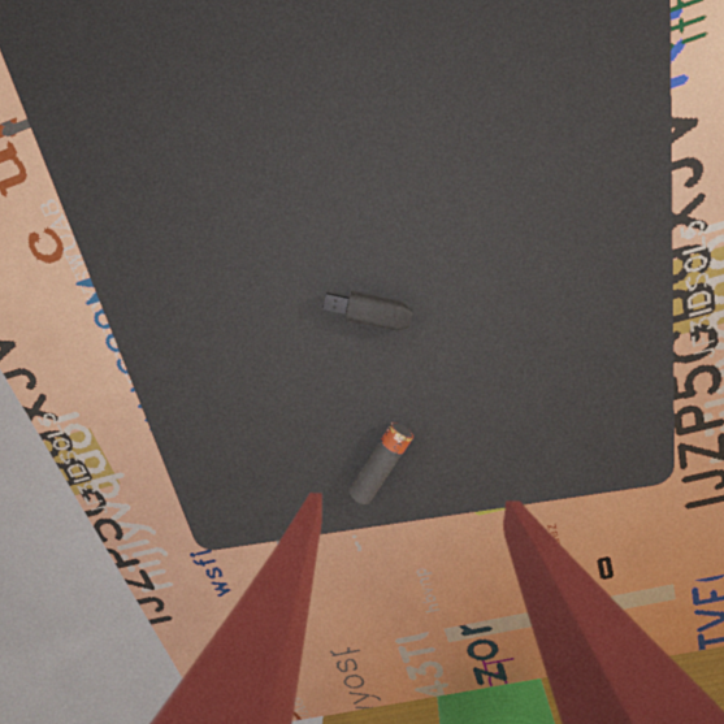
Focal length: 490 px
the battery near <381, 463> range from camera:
0.270 meters
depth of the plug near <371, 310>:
0.243 meters
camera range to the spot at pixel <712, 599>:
0.308 meters
